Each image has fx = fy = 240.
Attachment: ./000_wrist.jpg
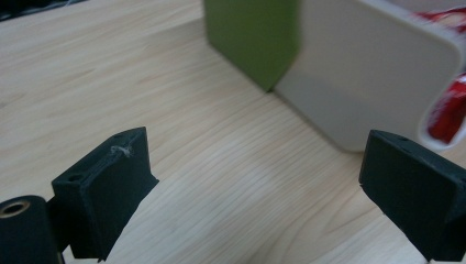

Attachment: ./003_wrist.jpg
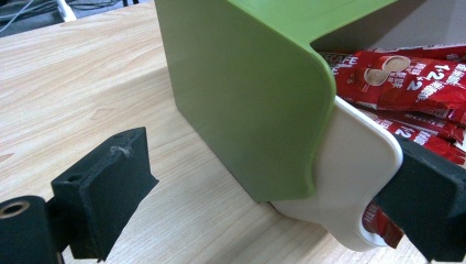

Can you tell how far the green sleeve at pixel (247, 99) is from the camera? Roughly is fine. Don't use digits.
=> One hundred seventeen millimetres
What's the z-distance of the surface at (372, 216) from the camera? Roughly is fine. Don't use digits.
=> Ninety-four millimetres
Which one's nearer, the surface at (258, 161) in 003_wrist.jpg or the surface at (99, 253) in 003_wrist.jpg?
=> The surface at (99, 253) in 003_wrist.jpg
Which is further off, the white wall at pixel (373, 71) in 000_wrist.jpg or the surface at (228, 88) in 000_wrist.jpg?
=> The surface at (228, 88) in 000_wrist.jpg
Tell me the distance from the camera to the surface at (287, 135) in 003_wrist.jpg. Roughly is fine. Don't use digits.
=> One hundred four millimetres
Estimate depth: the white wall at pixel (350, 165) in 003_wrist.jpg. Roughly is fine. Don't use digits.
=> Eighty-one millimetres
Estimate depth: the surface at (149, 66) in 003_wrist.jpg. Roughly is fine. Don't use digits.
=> Two hundred sixty-nine millimetres
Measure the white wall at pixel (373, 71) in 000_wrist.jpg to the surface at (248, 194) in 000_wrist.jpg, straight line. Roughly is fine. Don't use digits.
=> One hundred seventeen millimetres
